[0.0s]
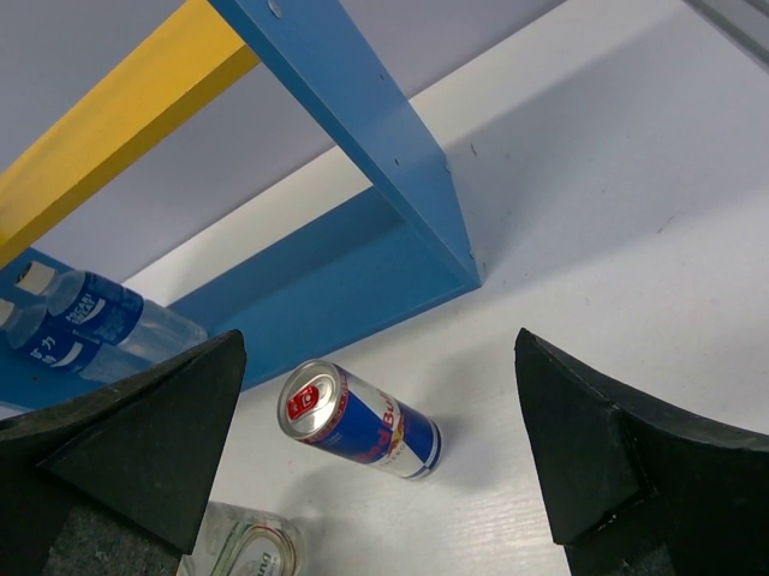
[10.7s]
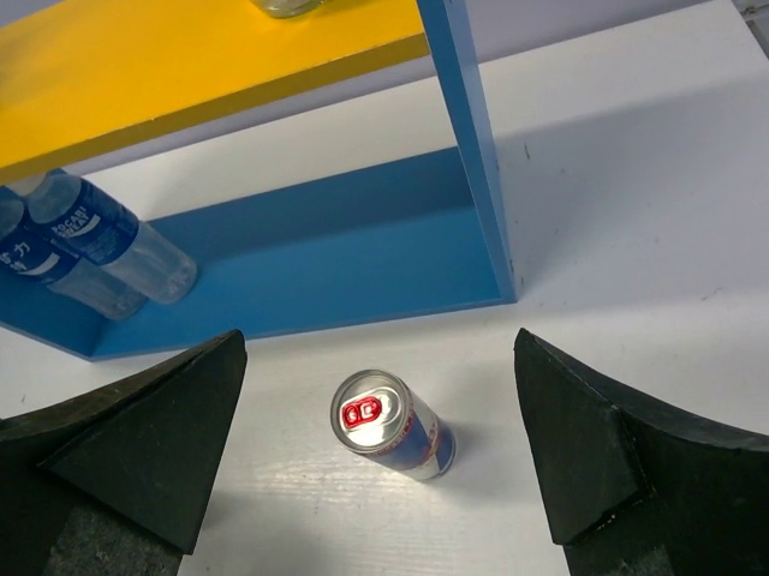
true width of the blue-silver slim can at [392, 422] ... 48 millimeters
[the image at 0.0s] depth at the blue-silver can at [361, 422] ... 295 millimeters
